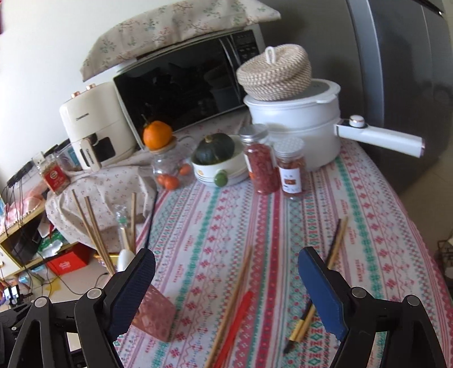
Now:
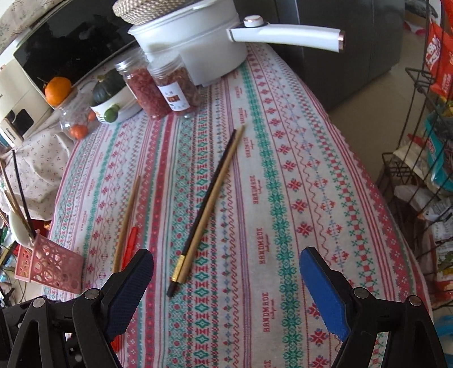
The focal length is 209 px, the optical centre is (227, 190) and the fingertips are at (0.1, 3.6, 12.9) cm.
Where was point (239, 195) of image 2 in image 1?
[347, 274]
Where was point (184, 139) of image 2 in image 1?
[294, 219]
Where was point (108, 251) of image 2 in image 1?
[213, 309]
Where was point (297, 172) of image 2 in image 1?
[389, 258]
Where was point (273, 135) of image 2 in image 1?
[370, 227]
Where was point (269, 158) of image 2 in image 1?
[369, 246]
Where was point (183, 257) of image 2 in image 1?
[302, 321]
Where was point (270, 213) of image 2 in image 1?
[371, 289]
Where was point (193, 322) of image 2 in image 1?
out of view
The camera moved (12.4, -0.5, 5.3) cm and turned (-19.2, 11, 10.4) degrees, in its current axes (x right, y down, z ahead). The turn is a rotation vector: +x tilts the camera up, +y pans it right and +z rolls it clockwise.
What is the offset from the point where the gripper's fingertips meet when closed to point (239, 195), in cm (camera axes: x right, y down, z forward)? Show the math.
Match in image 1: (347, 274)
Lens distortion: too large to triangulate
Estimated depth: about 25.7 cm
Right of the camera = (x - centre x) * depth / focal length = (239 - 227) * 25.7 / 209 = 1.5 cm
Down from the camera = (y - centre y) * depth / focal length = (195 - 190) * 25.7 / 209 = 0.6 cm
From the fingertips = (right, down, depth) - fingertips = (1.5, 0.6, 25.7) - (0.1, 3.6, 12.9) = (1.4, -3.0, 12.8) cm
Between the fingers? no
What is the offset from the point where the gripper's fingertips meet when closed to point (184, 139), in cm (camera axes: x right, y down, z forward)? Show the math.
Match in image 1: (294, 219)
Lens distortion: too large to triangulate
Estimated depth: about 34.2 cm
Right of the camera: about -7.3 cm
Down from the camera: about -8.7 cm
From the fingertips = (right, down, depth) - fingertips = (-7.3, -8.7, 34.2) - (0.1, 3.6, 12.9) = (-7.4, -12.3, 21.3) cm
Between the fingers? no
